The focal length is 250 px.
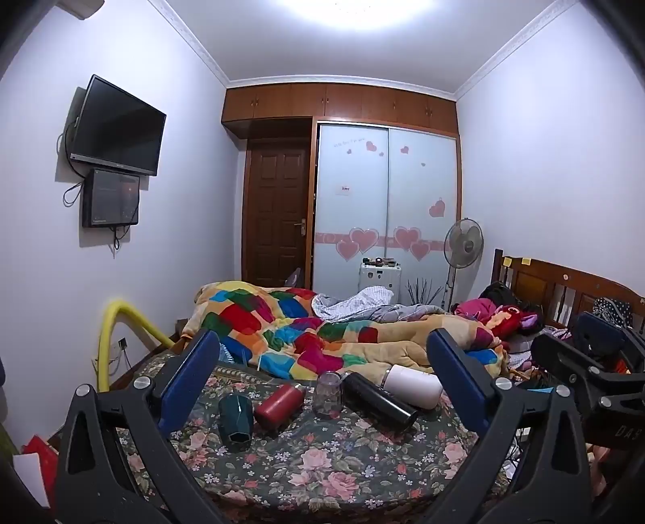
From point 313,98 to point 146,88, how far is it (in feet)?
5.419

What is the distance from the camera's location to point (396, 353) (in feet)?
2.748

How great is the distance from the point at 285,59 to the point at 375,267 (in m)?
2.134

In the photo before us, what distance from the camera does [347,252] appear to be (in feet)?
7.908

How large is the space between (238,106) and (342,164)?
1.325 metres

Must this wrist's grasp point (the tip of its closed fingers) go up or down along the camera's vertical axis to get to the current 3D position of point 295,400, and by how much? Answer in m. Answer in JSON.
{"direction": "down", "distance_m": 0.263}

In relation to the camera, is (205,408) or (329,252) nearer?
(205,408)

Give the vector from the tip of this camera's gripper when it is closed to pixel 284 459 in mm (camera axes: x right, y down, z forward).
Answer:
(-70, 332, 211)

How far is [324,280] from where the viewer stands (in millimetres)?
2453

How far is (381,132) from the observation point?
221.7cm

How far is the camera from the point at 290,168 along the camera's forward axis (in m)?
2.899

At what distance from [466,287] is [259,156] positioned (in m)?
2.818

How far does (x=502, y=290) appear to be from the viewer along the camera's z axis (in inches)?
50.29

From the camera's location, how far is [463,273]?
7.229 feet

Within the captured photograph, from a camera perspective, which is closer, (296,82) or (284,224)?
(296,82)

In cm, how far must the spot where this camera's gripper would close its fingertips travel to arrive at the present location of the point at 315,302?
120.2

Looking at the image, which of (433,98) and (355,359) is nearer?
(355,359)

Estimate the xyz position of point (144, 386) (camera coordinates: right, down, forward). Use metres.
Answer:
(-0.065, 0.046, 0.063)

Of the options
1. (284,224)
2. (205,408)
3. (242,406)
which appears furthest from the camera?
(284,224)

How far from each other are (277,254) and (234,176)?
3.736 ft

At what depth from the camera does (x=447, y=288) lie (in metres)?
2.077

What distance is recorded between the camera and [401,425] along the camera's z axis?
38.1 centimetres

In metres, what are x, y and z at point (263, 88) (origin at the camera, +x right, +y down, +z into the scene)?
(-0.639, -1.847, 2.145)

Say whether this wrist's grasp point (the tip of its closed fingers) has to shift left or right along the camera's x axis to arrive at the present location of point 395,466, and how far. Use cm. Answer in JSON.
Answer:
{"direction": "right", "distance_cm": 13.1}

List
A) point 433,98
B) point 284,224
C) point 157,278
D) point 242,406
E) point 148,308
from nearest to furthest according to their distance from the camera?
1. point 242,406
2. point 148,308
3. point 157,278
4. point 433,98
5. point 284,224

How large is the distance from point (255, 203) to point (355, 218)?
4.410 feet

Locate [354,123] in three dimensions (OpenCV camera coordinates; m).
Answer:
(0.312, -1.358, 2.194)
